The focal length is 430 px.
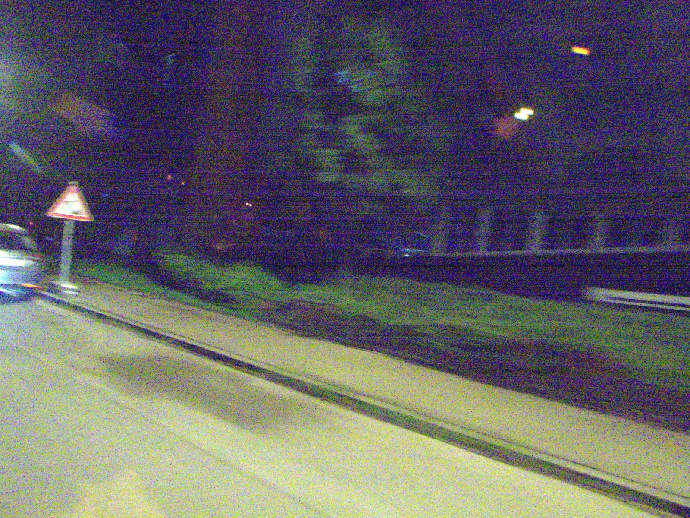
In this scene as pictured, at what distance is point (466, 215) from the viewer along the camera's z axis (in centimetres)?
2131

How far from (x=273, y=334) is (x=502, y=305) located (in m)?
4.78

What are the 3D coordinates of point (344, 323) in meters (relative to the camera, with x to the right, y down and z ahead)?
(0.00, 1.37, 9.39)

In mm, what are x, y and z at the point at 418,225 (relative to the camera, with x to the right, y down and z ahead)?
(4141, -1779, 23591)

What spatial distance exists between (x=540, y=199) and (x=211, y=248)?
14.2 meters

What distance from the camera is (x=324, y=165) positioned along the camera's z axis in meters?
9.21

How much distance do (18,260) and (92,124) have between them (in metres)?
10.1

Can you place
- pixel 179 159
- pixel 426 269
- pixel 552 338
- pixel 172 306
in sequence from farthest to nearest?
1. pixel 426 269
2. pixel 179 159
3. pixel 172 306
4. pixel 552 338

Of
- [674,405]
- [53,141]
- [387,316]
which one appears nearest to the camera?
[674,405]

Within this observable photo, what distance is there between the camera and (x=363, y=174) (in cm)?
1043

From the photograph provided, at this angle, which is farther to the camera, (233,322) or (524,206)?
(524,206)

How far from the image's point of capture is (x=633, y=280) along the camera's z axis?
53.7 ft

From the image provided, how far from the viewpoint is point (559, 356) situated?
7.04 meters

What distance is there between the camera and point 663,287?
51.7 feet

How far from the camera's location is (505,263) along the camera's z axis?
64.7 feet

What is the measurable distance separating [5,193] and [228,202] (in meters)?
11.4

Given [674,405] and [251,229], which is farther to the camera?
[251,229]

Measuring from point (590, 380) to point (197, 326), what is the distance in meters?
6.84

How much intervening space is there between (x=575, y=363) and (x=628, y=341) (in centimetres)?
148

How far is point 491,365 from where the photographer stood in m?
7.11

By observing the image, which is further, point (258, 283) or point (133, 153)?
point (133, 153)

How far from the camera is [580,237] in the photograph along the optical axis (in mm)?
26632

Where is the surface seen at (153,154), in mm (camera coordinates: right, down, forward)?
(-8238, -4308, 18880)
